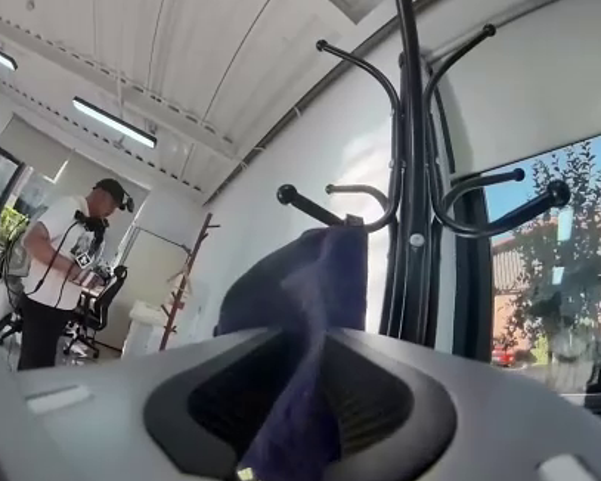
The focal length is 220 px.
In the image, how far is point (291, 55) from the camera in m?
1.25

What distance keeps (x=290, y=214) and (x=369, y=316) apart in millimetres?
634

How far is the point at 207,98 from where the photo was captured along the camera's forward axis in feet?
5.78

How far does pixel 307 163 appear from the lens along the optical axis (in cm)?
109.1

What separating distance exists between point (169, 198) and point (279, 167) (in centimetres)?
285.0

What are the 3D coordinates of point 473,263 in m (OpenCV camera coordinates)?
(0.482, 0.072, 0.533)

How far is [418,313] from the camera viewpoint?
158 millimetres

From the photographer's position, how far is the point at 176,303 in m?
1.18

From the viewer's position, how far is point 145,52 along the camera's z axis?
131.1 cm

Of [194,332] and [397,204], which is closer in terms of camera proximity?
[397,204]

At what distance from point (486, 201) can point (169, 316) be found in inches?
61.45

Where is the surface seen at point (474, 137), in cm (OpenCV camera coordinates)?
(57.4, -32.6, 57.3)

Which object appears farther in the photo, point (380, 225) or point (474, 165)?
point (474, 165)

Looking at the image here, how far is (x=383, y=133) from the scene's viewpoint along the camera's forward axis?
693 mm

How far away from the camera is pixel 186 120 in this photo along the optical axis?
2033 mm

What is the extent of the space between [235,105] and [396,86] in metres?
1.59

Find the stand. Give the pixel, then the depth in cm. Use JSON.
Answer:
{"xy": [408, 145], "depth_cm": 22.0}

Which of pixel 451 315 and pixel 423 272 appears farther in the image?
pixel 451 315
